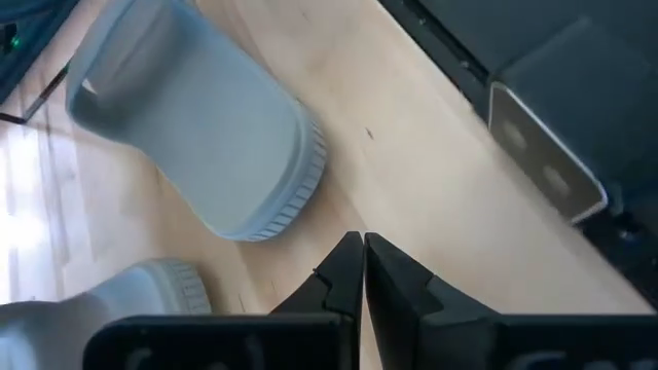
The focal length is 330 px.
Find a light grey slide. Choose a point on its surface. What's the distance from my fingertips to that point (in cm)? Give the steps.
Where the fingertips would meet: pixel (362, 246), depth ≈ 11.0 cm
Light grey slide: pixel (170, 91), depth ≈ 20.4 cm
Ahead = object depth - fingertip depth = 20.4 - 11.0 = 9.4 cm
Right of the fingertips ≈ -11.0 cm
Down from the fingertips ≈ -7.9 cm
Distance = √(ahead² + right² + down²) = √(9.4² + (-11.0)² + (-7.9)²) = 16.5 cm
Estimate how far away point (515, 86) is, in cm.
8.7
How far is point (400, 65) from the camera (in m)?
0.17
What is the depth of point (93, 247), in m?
0.26
